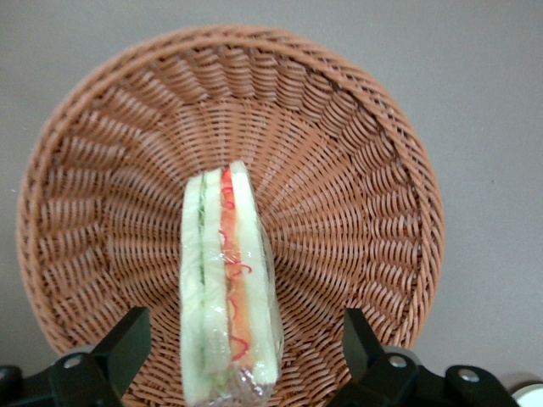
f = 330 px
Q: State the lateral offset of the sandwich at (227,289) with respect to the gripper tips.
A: left: 1.3 centimeters
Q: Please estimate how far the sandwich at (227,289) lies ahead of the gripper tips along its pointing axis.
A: 1.8 centimeters
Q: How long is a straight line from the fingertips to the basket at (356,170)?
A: 15.3 centimeters
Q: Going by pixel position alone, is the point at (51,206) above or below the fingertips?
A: above
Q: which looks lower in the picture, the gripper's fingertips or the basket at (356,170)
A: the gripper's fingertips
